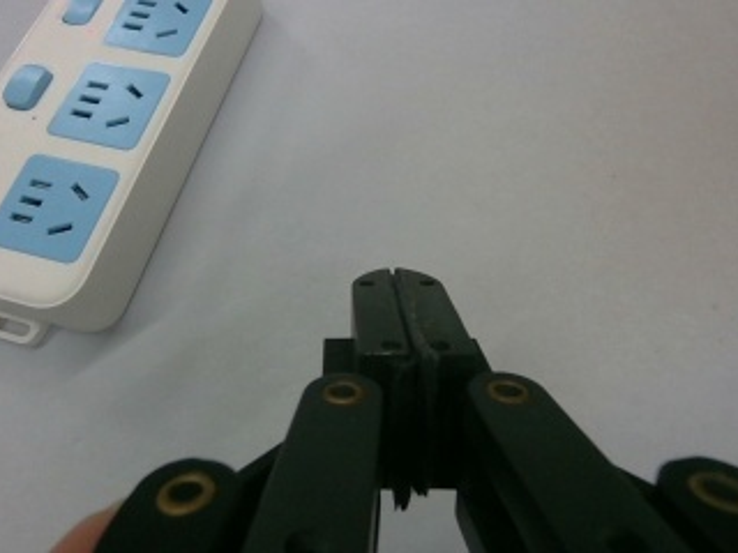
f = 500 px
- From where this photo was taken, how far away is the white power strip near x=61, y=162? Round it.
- 16cm
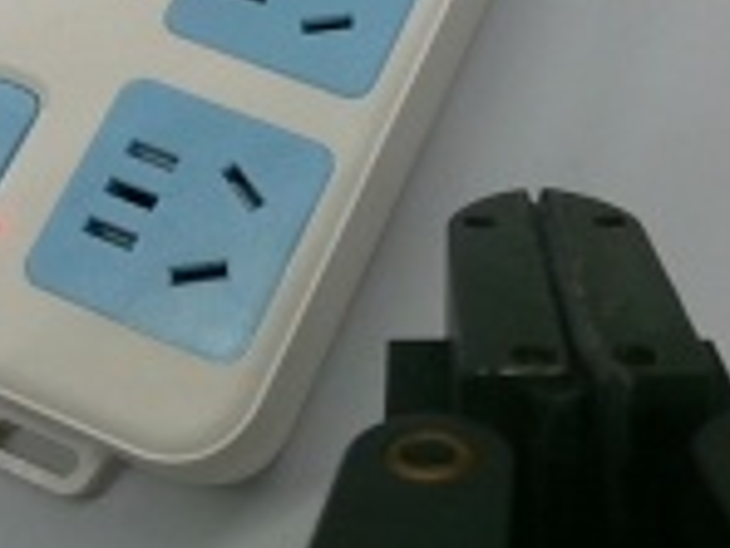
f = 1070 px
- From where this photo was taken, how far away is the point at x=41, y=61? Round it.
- 16cm
